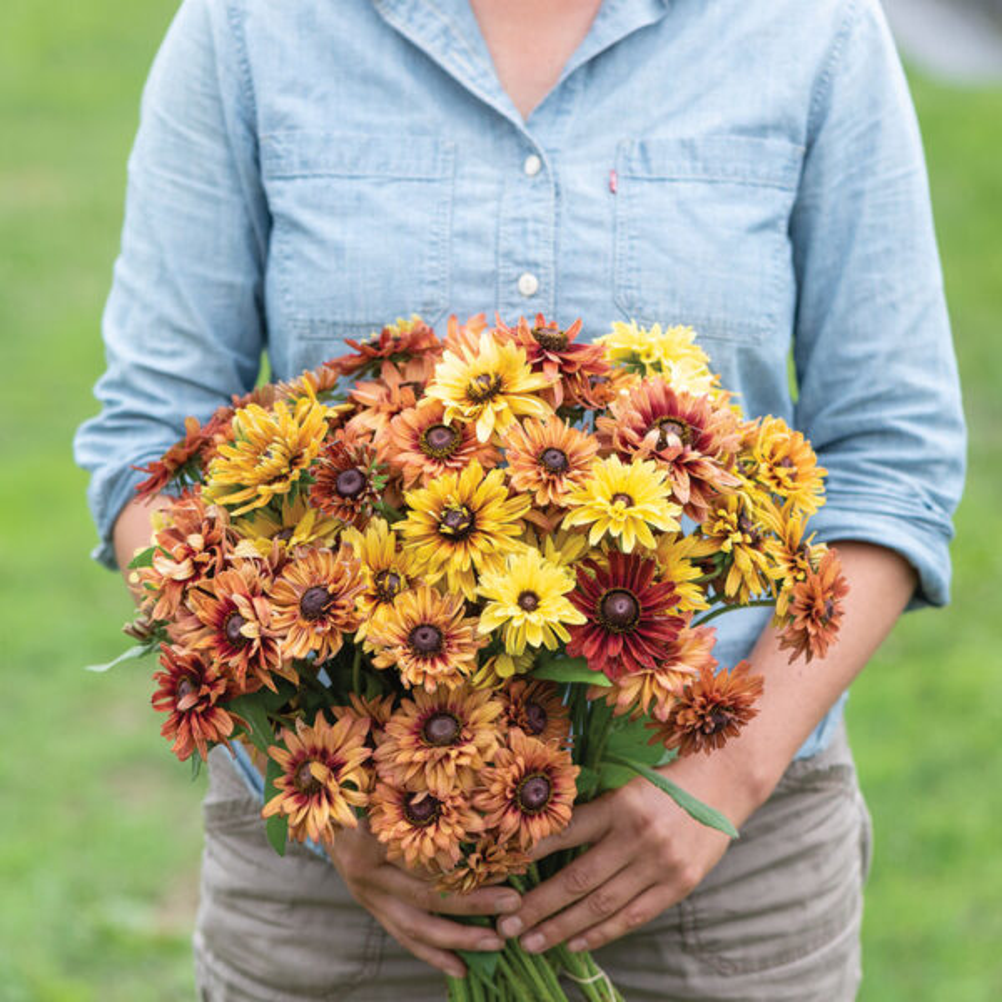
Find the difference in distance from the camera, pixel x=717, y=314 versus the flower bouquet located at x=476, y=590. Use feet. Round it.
1 ft.
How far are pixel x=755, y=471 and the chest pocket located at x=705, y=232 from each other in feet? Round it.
1 ft.
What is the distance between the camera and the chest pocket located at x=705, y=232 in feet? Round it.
5 ft.
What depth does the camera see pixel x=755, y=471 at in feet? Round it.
4 ft.
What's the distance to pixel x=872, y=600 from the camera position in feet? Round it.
5 ft.
